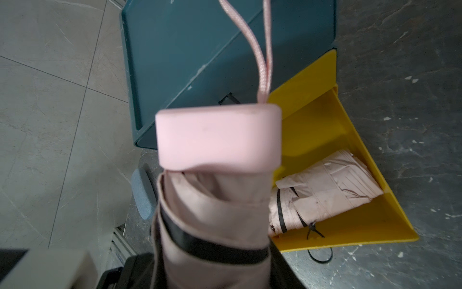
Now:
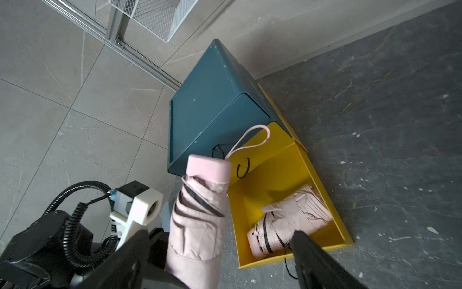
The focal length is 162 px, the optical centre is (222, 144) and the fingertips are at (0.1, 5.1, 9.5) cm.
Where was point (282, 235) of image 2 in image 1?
[305, 215]
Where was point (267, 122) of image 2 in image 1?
[322, 50]
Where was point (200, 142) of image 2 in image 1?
[199, 89]
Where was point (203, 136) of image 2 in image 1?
[205, 76]
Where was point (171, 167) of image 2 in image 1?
[142, 139]
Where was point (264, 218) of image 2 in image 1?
[277, 193]
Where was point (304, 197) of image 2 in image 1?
[344, 170]
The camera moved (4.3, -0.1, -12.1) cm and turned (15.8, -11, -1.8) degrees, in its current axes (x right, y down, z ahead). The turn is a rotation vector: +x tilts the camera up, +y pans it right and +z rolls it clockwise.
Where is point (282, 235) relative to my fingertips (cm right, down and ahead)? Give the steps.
Match in image 1: (305, 215)
Lens distortion: small
With the camera's turn undone = (305, 215) rotated by (-15.8, 11, 1.8) degrees = (369, 299)
Shift in x = 369 − 282 = 87 px
Pixels from centre = 369 − 222 = 147 px
Depth = (focal length × move right − pixels from centre × move ahead) ÷ shift = (162 × 4.3 − 147 × (-12.1)) ÷ 87 = (696.6 − (-1778.7)) ÷ 87 = 2475.3 ÷ 87 = 28.5 cm
Right of the camera ≈ 10.5 cm
Down from the camera ≈ 14.9 cm
Offset = (right, down, depth) − fingertips = (10.5, 14.9, 28.5) − (0.1, 5.1, 9.5) = (10.4, 9.8, 19.0) cm
If I closed now, would that point be between the fingertips? no
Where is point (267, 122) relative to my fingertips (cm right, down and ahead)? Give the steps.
Match in image 1: (322, 50)
Lens distortion: small
With the camera's turn undone = (322, 50) rotated by (-15.8, 11, 1.8) degrees = (358, 97)
Shift in x = 358 − 267 = 91 px
Pixels from centre = 358 − 222 = 136 px
Depth = (focal length × move right − pixels from centre × move ahead) ÷ shift = (162 × 4.3 − 136 × (-12.1)) ÷ 91 = (696.6 − (-1645.6)) ÷ 91 = 2342.2 ÷ 91 = 25.7 cm
Right of the camera ≈ 7.1 cm
Down from the camera ≈ -3.3 cm
Offset = (right, down, depth) − fingertips = (7.1, -3.3, 25.7) − (0.1, 5.1, 9.5) = (7.0, -8.4, 16.2) cm
If I closed now, would that point be between the fingertips? no
